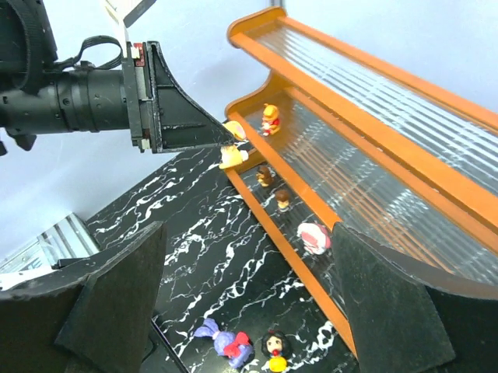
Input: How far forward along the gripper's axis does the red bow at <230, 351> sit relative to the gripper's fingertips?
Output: About 1.8 cm, forward only.
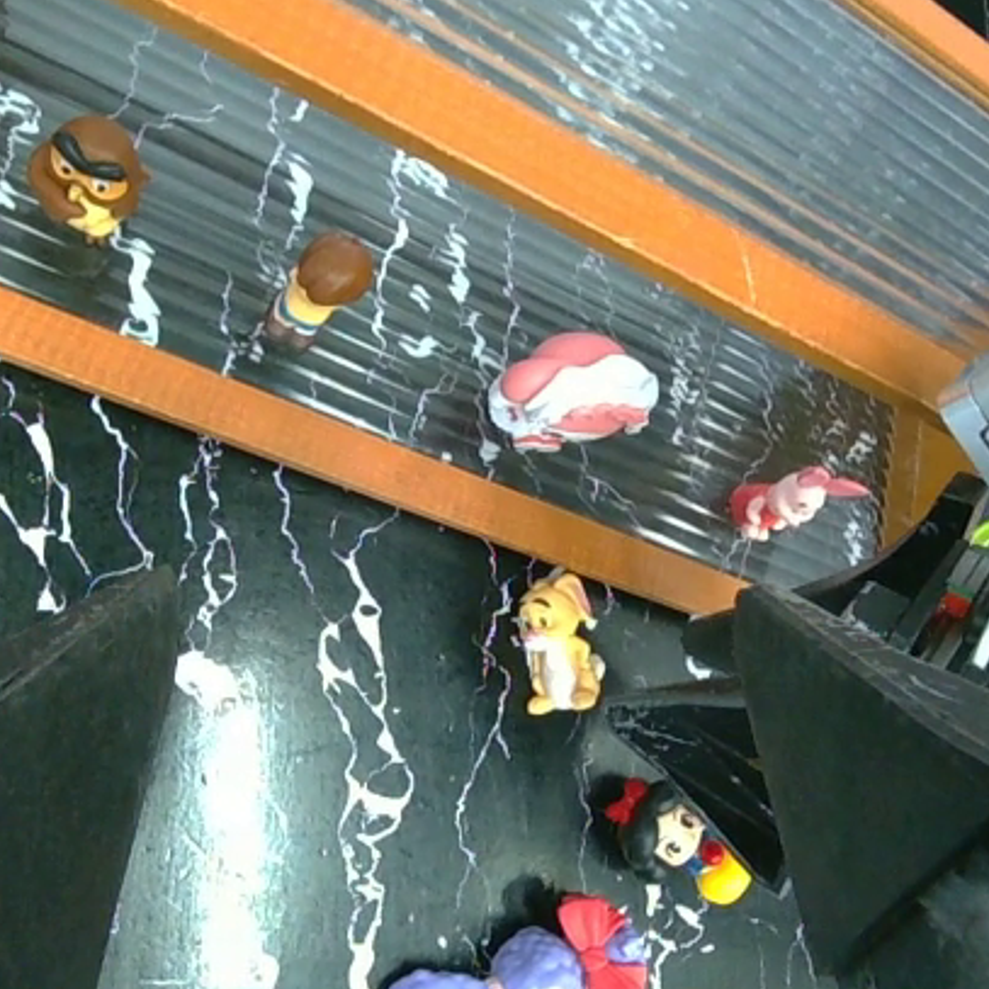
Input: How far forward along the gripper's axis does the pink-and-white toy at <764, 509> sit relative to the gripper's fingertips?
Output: About 16.0 cm, forward only.
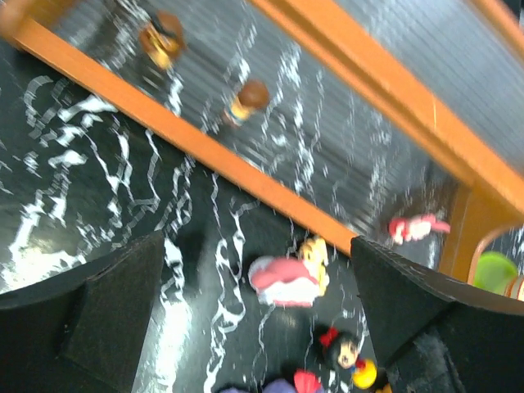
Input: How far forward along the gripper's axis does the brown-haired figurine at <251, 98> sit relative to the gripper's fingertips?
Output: About 12.9 cm, forward only.
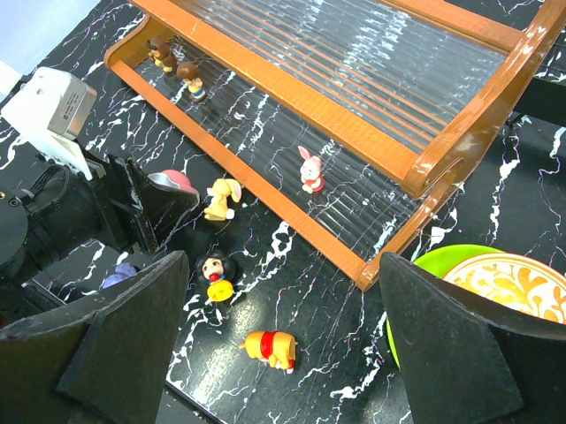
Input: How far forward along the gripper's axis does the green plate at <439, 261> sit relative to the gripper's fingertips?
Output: About 9.4 cm, forward only.
